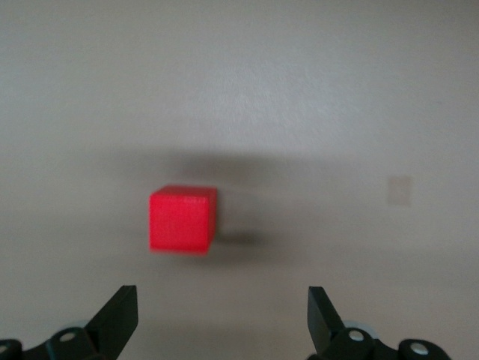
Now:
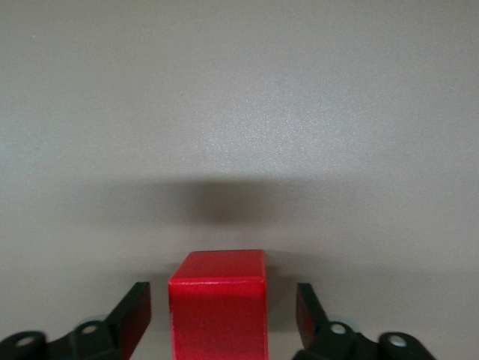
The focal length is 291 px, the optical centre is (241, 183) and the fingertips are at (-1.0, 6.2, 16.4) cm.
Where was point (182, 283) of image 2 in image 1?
[157, 197]
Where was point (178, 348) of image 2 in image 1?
[152, 238]
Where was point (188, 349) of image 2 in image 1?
[159, 238]
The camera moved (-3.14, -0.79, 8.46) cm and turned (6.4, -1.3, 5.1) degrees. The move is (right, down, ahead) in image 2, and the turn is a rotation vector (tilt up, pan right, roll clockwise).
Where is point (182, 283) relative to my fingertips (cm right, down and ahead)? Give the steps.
Same point in image 1: (157, 197)
Lens distortion: small
Corrected for the turn = (157, 197) rotated by (-6.4, 1.3, -5.1) degrees = (166, 237)
Shift in y = 237 - 283 = -46 px
Pixels from centre = 237 - 183 = 54 px
Depth = (focal length * move down - pixels from centre * move ahead) / shift = (291 * (-0.79) - 54 * 8.46) / (-46) = (-229.89 - 456.84) / (-46) = -686.73 / (-46) = 14.9 cm
Right of the camera = (x - centre x) * depth / focal length = (182 - 241) * 14.9 / 291 = -3.0 cm
Down from the camera = (y - centre y) * depth / focal length = (283 - 183) * 14.9 / 291 = 5.1 cm
Offset = (right, down, depth) - fingertips = (-3.0, 5.1, 14.9) - (-1.0, 6.2, 16.4) = (-2.0, -1.1, -1.5) cm
Between the fingers? maybe
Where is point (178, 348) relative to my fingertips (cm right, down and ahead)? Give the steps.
Same point in image 1: (152, 238)
Lens distortion: small
Corrected for the turn = (152, 238) rotated by (-6.4, 1.3, -5.1) degrees = (163, 280)
Shift in y = 280 - 348 = -68 px
Pixels from centre = 280 - 183 = 97 px
Depth = (focal length * move down - pixels from centre * move ahead) / shift = (291 * (-0.79) - 97 * 8.46) / (-68) = (-229.89 - 820.62) / (-68) = -1050.51 / (-68) = 15.4 cm
Right of the camera = (x - centre x) * depth / focal length = (178 - 241) * 15.4 / 291 = -3.3 cm
Down from the camera = (y - centre y) * depth / focal length = (348 - 183) * 15.4 / 291 = 8.7 cm
Offset = (right, down, depth) - fingertips = (-3.3, 8.7, 15.4) - (-1.0, 6.2, 16.4) = (-2.3, 2.5, -1.0) cm
Between the fingers? no
